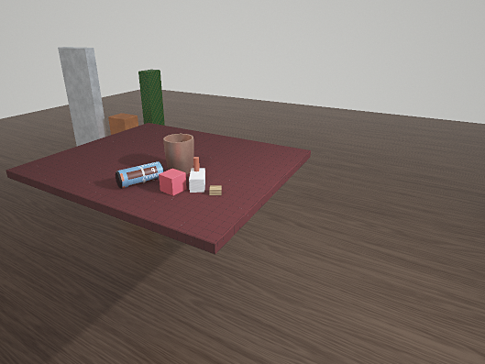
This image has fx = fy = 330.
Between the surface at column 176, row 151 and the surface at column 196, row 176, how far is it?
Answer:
approximately 120 mm
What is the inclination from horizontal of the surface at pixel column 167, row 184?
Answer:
approximately 90 degrees
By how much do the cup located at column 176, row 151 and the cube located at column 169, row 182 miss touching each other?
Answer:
approximately 59 mm
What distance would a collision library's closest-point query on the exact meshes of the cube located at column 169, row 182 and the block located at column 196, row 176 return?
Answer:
approximately 11 mm
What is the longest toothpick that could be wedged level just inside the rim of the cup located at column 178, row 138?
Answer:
approximately 84 mm
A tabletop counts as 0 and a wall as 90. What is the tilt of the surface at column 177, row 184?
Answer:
approximately 90 degrees
